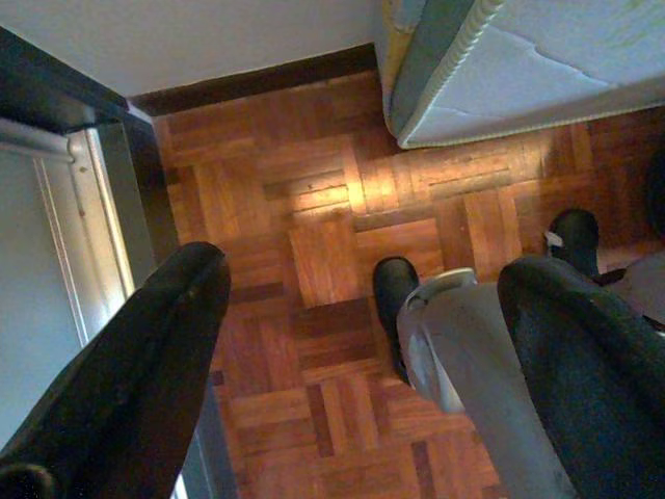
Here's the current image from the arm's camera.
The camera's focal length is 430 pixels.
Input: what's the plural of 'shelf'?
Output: the plural of 'shelf' is 'shelves'.
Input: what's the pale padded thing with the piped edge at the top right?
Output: looks like a mattress
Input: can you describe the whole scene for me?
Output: the camera looks down at a wooden parquet floor, with two dark gripper fingers reaching in from the bottom. someone in light trousers and black shoes is standing on the right, near a pale padded piece that looks like a mattress. there's a white wall with a dark baseboard at the top and a dark frame with a metallic edge on the left.
Input: Give the depth of the surface at x=415, y=70 relative to the camera. (Unit: centimeters)
Output: The estimated depth of the surface at x=415, y=70 from the camera is 32.7cm.
Input: How far apart are the surface at x=415, y=70 and the parquet floor seen at x=311, y=250 in real space, point to point in centimeters?
Output: The Euclidean distance from the surface at x=415, y=70 to the parquet floor seen at x=311, y=250 measures 37.0cm.
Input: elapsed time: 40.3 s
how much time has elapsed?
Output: 40.3 seconds
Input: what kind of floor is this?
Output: it's a reddish-brown wooden parquet floor.
